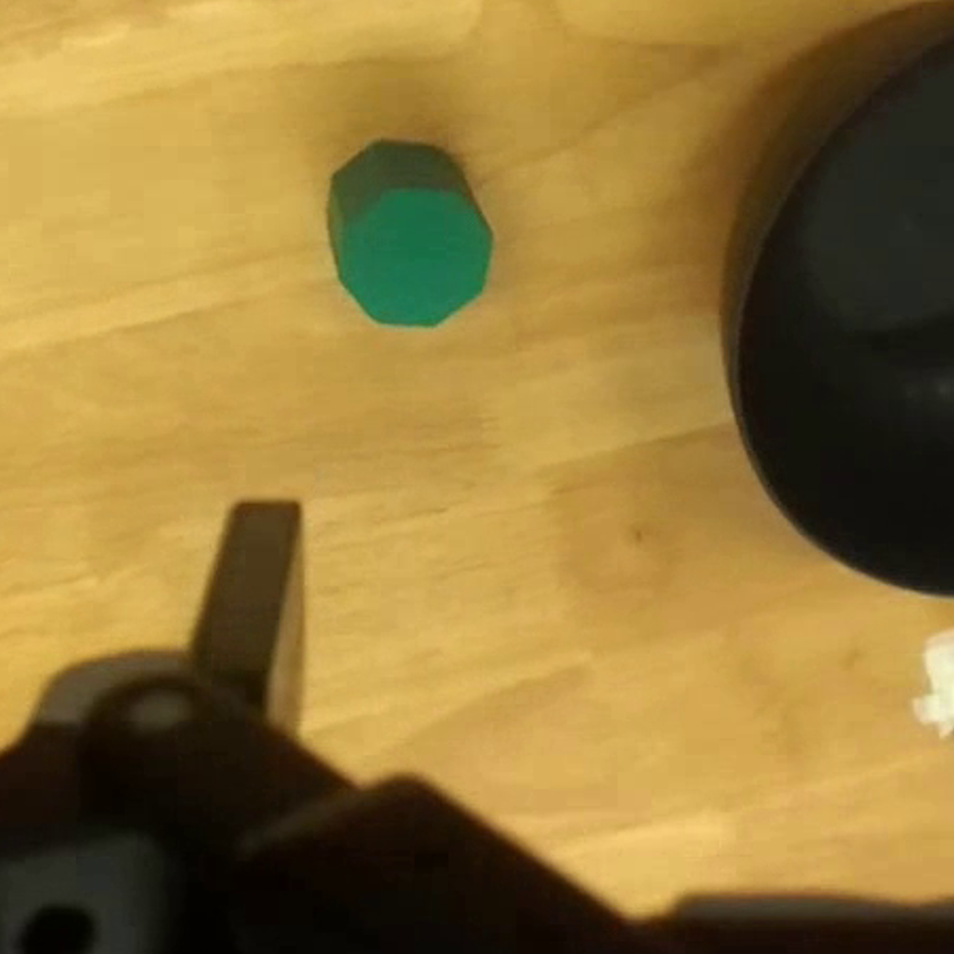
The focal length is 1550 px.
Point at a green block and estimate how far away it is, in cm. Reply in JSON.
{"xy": [409, 231], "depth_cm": 37.9}
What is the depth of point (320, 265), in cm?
42.4
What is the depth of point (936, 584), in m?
0.42
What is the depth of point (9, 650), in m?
0.47
